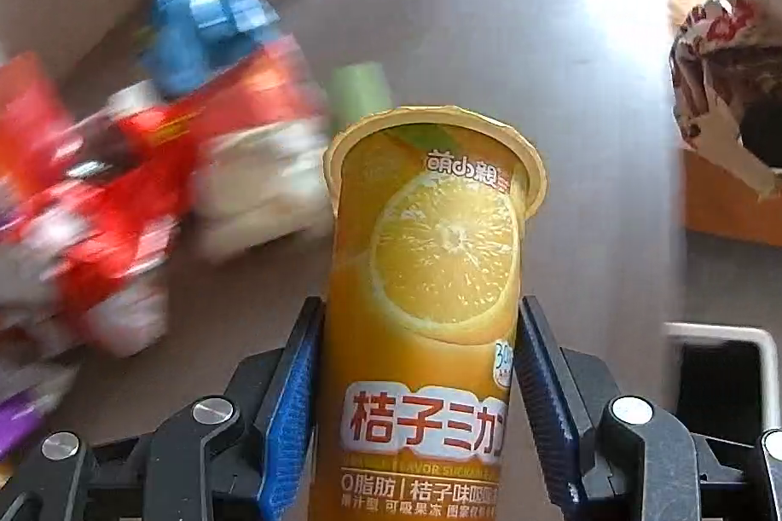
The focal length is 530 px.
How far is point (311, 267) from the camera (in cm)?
22.4
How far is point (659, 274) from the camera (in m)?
0.203
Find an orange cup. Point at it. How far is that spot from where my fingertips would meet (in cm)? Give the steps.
Where the fingertips would meet: at (413, 325), depth: about 13.1 cm
Orange cup: at (427, 325), depth: about 9.4 cm
Forward = object depth - fingertip depth = 9.4 - 13.1 = -3.7 cm
Right of the fingertips: about 0.3 cm
Down from the fingertips: about -1.0 cm
Straight-line distance = sqrt(forward^2 + right^2 + down^2) = sqrt((-3.7)^2 + 0.3^2 + (-1.0)^2) = 3.8 cm
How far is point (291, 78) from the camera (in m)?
0.253
